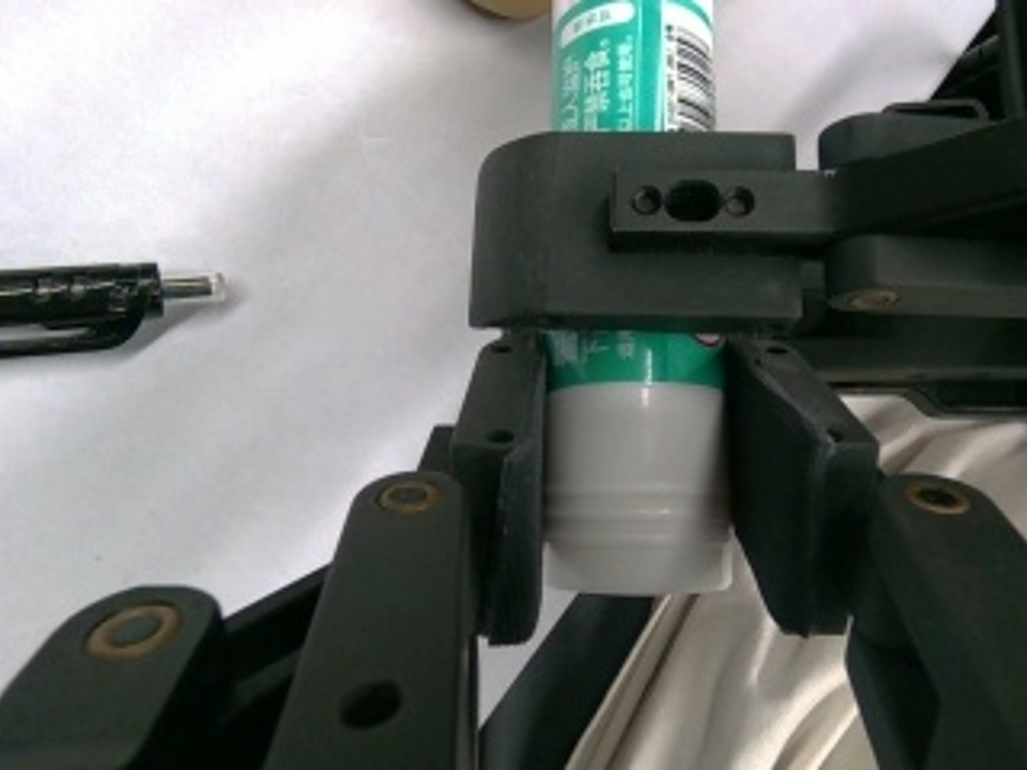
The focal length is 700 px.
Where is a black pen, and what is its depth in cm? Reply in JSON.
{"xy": [33, 303], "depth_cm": 12.4}
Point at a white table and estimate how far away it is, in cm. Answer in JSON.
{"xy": [142, 145], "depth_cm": 14.0}
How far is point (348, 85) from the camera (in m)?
0.162
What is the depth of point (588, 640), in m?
0.196
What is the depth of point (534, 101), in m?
0.188
